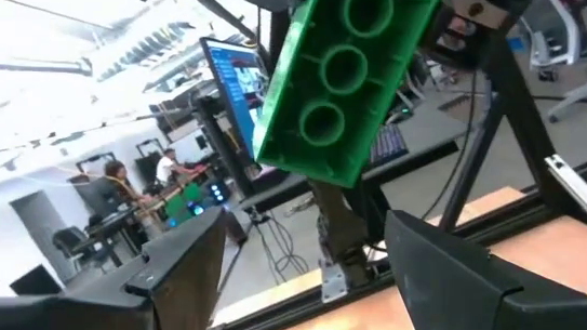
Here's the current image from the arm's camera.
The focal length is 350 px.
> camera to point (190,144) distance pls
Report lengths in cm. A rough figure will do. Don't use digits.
Four hundred ninety-three centimetres.
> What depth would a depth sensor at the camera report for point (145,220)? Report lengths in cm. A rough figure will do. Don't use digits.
Four hundred thirty-seven centimetres.
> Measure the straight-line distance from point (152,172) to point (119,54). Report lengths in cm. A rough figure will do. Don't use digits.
One hundred fifty-eight centimetres.
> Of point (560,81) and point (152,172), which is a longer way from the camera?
Point (152,172).
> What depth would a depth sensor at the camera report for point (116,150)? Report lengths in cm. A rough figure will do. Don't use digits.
Four hundred fifty-seven centimetres.
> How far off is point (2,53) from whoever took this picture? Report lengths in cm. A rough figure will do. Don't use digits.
Three hundred thirty-eight centimetres.
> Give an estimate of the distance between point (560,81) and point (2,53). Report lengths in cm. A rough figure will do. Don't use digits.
Five hundred thirty-seven centimetres.
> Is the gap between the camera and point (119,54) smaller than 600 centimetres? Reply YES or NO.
YES.
